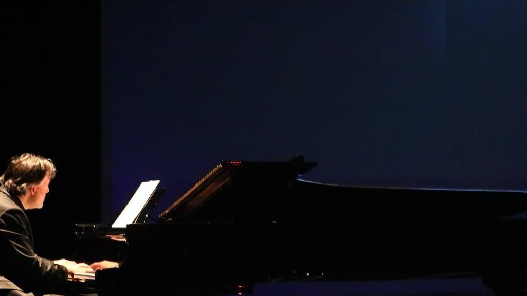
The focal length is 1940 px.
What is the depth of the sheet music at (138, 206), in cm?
910.4
